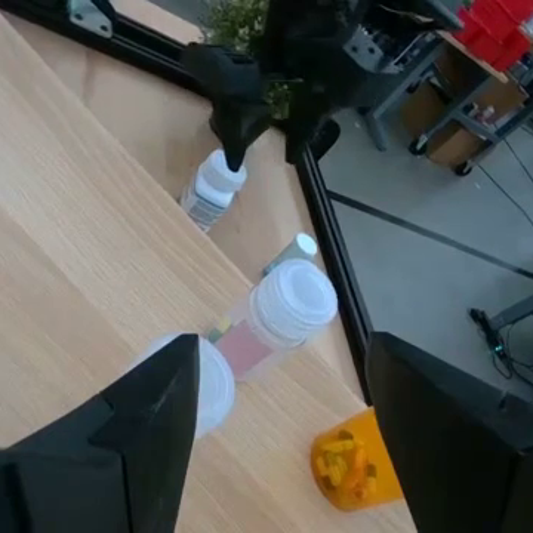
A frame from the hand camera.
Input: How far is the small orange bottle located at (x=354, y=471) in front of your fingers, counting only the gripper's forward direction? Answer in centimeters.
Output: 7.1 centimetres
Input: Is the small orange bottle located at (x=354, y=471) located on the left relative to the gripper in this image? Return a boolean.
Output: false
